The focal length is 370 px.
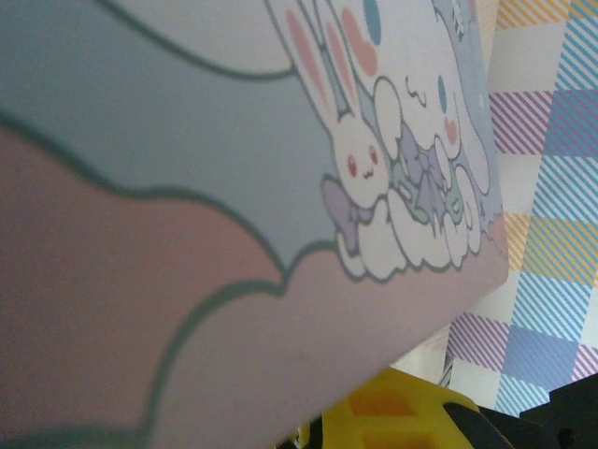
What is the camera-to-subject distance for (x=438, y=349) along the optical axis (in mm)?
533

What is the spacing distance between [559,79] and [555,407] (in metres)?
0.540

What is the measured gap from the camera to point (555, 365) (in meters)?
0.546

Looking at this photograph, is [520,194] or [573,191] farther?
[520,194]

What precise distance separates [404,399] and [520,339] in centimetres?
62.4

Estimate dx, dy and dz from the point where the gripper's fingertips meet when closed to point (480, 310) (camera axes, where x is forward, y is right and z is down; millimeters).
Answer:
(507, 307, 104)

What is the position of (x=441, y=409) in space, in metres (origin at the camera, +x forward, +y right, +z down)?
(0.060, 0.025, 0.030)

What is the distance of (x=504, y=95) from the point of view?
1.766 ft

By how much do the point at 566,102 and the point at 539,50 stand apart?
8.2 cm

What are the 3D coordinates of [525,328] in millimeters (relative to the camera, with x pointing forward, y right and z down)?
(563, 360, 160)

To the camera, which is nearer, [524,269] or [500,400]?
[524,269]

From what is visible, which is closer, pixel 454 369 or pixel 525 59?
pixel 525 59

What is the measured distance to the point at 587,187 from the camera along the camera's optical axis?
49.5cm

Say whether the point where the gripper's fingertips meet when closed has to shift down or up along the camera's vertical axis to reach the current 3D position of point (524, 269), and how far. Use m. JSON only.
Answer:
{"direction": "down", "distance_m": 0.032}

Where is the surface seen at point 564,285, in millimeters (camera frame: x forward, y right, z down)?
(526, 393, 87)

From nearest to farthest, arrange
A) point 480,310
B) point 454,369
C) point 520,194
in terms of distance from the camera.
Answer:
point 520,194, point 480,310, point 454,369

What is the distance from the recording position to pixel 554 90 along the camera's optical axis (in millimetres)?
502

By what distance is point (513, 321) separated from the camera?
572 mm

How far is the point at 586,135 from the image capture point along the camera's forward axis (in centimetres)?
48.8

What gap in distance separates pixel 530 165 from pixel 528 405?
377mm

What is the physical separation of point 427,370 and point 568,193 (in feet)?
1.040

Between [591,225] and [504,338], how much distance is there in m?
0.212

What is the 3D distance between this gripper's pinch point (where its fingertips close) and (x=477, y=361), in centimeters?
63.6

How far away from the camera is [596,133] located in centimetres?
48.2

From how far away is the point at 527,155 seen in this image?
0.531 m

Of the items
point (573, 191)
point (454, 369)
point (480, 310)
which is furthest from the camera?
point (454, 369)

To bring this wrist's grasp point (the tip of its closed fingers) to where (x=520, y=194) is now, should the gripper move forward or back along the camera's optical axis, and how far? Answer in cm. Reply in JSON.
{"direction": "forward", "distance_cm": 45.0}
